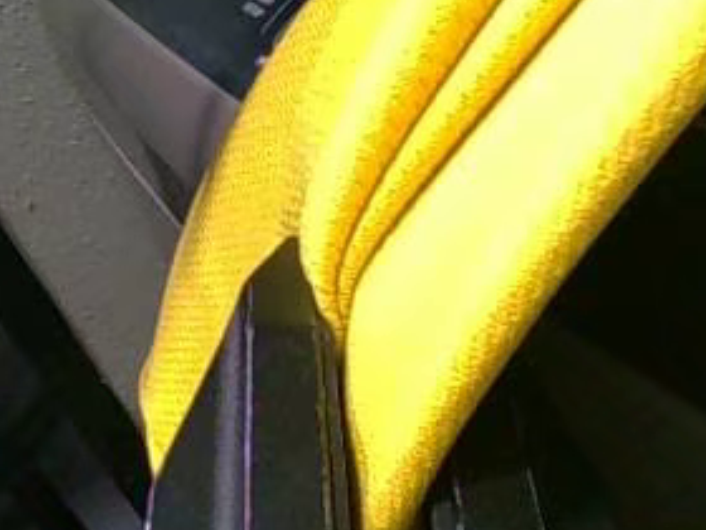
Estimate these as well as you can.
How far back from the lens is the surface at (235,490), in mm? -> 70
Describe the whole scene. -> A bright yellow, fabric-like material with smooth folds runs from the top right down toward the bottom of the view. It drapes around a dark, pointed part that rises from the bottom. Behind it are a speckled grey surface on the left and deep shadow on the right.
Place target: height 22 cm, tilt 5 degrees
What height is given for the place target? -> 22 cm
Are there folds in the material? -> Yes, it has several long folds.
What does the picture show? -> It shows a close-up of folded yellow material draped around a dark, pointed part.
